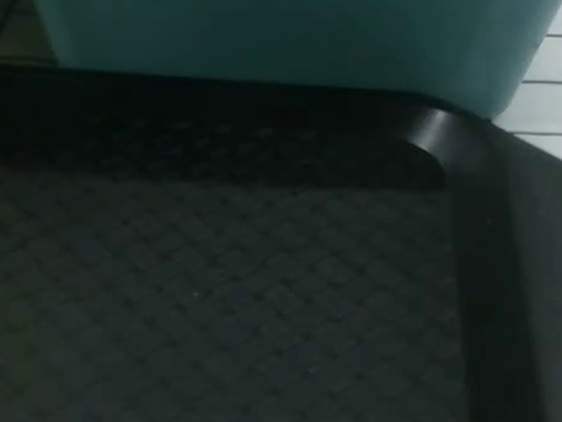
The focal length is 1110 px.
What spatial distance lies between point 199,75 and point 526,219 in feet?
0.470

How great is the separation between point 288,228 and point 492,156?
2.78 inches

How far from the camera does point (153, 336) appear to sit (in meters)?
0.318

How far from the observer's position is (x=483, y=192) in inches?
14.01

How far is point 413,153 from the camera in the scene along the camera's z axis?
0.389 metres

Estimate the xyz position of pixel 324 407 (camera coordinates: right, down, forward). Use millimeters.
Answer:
(12, 53, 298)

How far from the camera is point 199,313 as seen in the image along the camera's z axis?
1.069 feet

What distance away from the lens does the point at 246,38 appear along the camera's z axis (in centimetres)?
39.2

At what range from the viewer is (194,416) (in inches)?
11.62

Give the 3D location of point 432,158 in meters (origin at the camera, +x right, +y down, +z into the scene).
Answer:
(0.053, -0.018, 0.386)

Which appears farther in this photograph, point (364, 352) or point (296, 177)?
point (296, 177)

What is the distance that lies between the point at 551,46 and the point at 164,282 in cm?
21.1

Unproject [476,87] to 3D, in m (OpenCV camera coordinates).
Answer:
(0.071, -0.045, 0.403)

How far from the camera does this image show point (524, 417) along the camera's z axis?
27.4 centimetres

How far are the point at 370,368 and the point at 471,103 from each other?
0.453 feet

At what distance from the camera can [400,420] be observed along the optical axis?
29.5cm

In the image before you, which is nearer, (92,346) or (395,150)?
(92,346)

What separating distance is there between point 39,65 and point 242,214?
10.4 centimetres

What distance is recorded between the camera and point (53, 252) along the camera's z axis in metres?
0.346

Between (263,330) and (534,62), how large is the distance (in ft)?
0.626
